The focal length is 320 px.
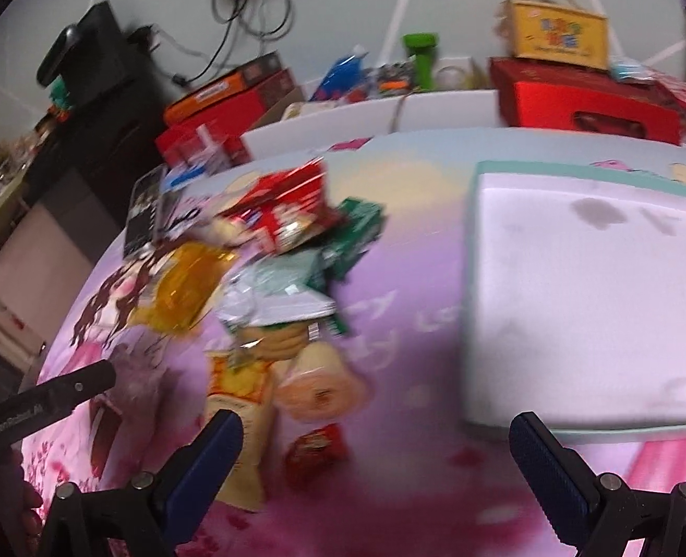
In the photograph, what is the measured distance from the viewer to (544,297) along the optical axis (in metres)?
0.179

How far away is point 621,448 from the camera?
0.103 meters

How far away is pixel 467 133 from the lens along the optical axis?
36.2cm

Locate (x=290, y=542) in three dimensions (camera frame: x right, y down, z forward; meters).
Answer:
(-0.033, 0.139, 0.127)

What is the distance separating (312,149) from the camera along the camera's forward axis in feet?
1.417

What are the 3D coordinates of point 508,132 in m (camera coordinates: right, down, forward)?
(0.206, -0.197, 0.344)

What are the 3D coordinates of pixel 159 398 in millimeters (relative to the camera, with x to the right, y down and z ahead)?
(-156, 93, 222)

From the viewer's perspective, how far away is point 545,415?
13.3cm

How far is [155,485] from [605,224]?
317 millimetres

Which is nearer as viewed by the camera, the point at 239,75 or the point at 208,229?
the point at 208,229

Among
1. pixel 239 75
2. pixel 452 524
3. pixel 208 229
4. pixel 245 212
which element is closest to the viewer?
pixel 452 524

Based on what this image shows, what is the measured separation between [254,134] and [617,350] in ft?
1.827

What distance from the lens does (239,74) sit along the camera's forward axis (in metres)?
0.531

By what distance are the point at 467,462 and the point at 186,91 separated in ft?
3.357

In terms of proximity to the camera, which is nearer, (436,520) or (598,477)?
(598,477)

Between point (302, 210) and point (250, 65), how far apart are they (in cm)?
58.4

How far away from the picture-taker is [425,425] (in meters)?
0.153

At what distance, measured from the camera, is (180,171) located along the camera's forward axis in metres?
0.591

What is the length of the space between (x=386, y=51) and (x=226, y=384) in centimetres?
74.0

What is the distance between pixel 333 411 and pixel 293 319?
0.187 feet

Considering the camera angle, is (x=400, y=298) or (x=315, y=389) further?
(x=400, y=298)

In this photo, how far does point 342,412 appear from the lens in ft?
0.558

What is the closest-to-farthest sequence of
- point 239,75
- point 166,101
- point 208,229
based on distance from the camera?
point 208,229, point 239,75, point 166,101
